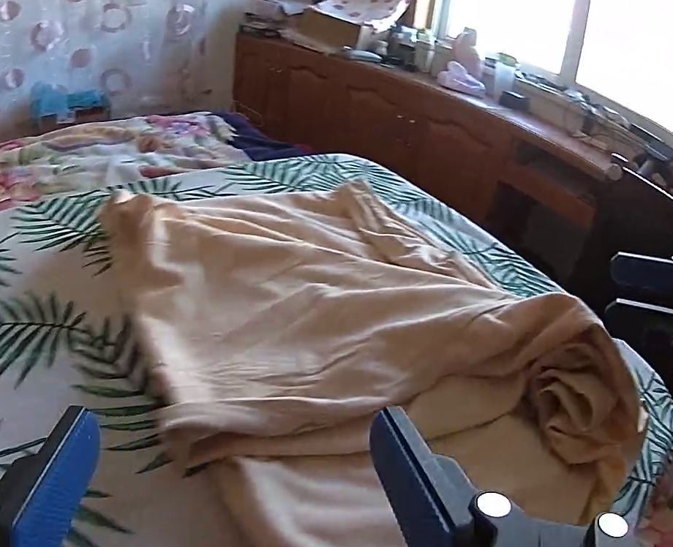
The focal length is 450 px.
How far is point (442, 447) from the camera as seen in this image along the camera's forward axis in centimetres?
21.0

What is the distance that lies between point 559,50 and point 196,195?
1.649 meters

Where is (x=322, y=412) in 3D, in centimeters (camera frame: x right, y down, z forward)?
(-0.5, 6.3, 20.0)

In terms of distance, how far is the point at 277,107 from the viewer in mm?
1966

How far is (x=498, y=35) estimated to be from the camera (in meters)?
1.586

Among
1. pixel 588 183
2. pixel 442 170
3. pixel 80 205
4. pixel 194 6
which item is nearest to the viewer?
pixel 80 205

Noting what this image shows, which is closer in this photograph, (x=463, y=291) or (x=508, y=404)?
(x=508, y=404)

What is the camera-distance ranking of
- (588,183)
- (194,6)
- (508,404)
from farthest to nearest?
1. (194,6)
2. (588,183)
3. (508,404)

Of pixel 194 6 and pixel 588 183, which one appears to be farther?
pixel 194 6

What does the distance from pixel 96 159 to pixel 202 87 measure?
3.894ft

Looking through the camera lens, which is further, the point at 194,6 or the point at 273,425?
the point at 194,6

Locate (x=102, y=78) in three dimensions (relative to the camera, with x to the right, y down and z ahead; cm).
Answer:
(-96.6, -87.8, 164.7)

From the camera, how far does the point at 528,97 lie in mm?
1472

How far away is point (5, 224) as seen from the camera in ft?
0.968

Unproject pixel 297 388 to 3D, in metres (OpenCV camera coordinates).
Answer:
(-0.018, 0.055, 0.212)

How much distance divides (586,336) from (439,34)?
1.919 metres

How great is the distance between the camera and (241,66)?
2052 mm

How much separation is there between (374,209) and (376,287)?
0.138 m

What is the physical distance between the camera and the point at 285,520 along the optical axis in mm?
162

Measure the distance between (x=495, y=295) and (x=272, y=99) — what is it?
1921 mm

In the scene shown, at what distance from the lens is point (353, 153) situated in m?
1.727

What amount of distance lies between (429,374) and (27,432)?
0.207 meters

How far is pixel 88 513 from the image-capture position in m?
0.148
